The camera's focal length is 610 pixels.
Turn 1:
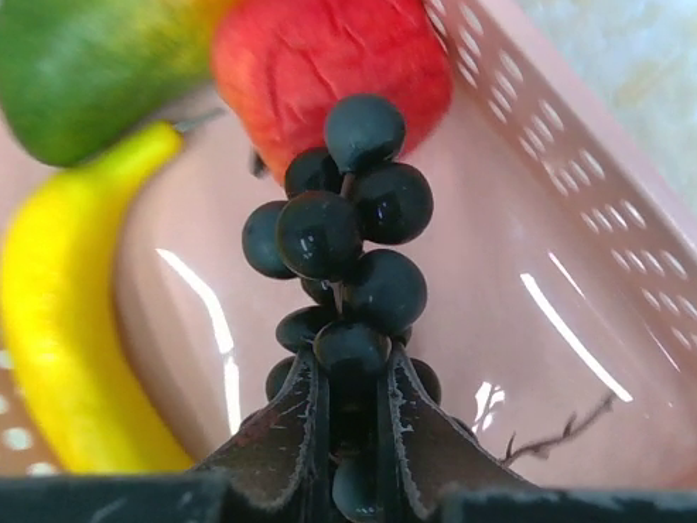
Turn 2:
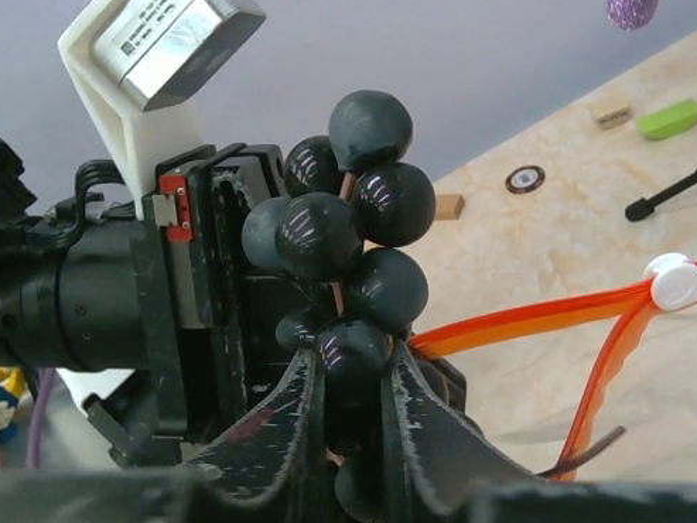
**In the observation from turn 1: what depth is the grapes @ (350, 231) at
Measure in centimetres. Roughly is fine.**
About 12 centimetres.

